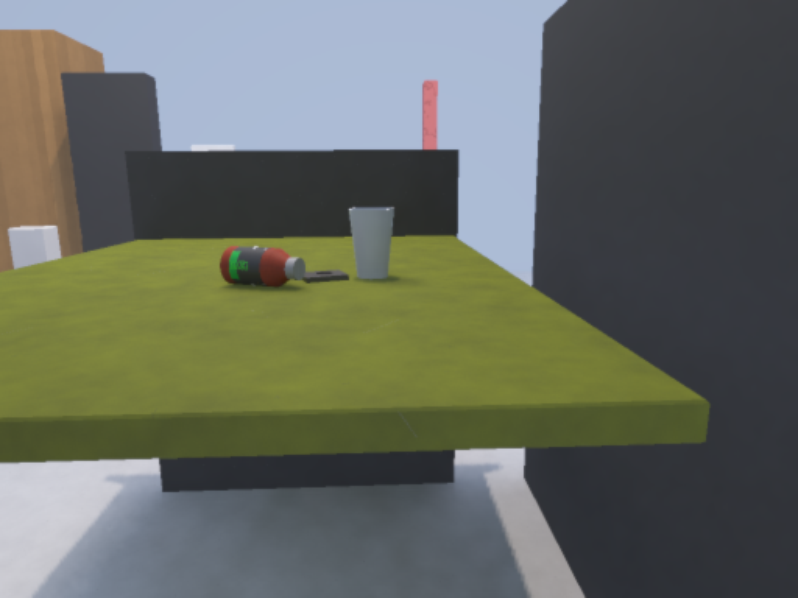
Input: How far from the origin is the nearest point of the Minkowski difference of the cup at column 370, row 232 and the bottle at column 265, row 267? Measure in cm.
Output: 9.1
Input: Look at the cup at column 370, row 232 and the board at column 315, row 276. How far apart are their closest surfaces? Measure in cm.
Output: 1.8
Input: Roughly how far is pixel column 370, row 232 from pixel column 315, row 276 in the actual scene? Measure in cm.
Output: 10.0
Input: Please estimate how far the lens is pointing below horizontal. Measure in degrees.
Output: 12
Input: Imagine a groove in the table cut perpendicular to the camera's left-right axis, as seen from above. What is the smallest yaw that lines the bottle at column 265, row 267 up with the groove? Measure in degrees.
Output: 67
